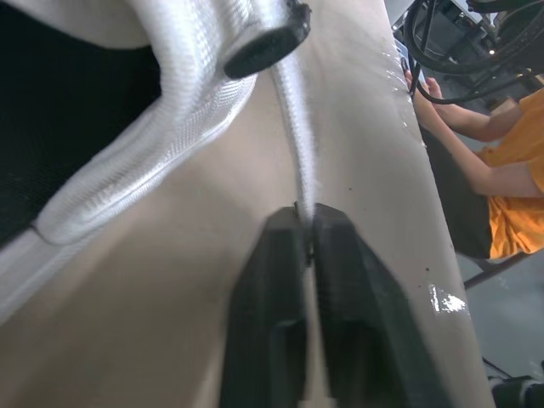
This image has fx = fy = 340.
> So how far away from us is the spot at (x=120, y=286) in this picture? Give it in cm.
approximately 8.4 centimeters
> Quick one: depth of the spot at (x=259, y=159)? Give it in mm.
approximately 139 millimeters
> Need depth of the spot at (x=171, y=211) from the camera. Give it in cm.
approximately 10.2 centimeters
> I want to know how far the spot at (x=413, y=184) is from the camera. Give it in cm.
approximately 20.6 centimeters
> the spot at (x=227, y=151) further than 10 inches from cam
no
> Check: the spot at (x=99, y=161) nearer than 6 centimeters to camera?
no
